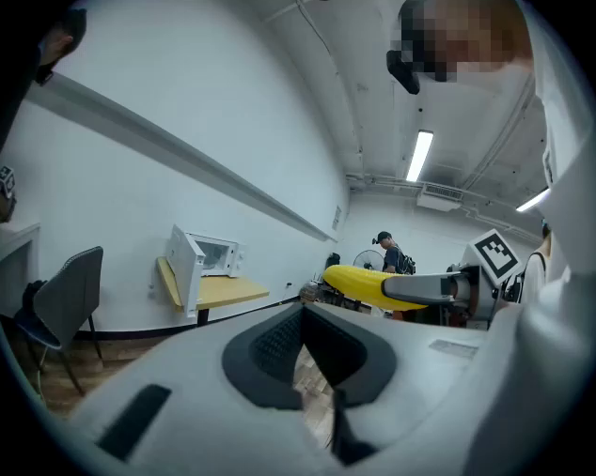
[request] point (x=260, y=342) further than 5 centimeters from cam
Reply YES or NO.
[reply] YES
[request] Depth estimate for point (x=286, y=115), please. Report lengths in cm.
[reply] About 130.4 centimeters.
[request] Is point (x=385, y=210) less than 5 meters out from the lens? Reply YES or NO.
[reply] YES
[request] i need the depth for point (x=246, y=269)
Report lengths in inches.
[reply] Estimated at 60.9 inches.
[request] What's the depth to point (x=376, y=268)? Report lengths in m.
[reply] Somewhere near 3.031 meters.
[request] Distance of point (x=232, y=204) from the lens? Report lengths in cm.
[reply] 125.3 centimeters or so.
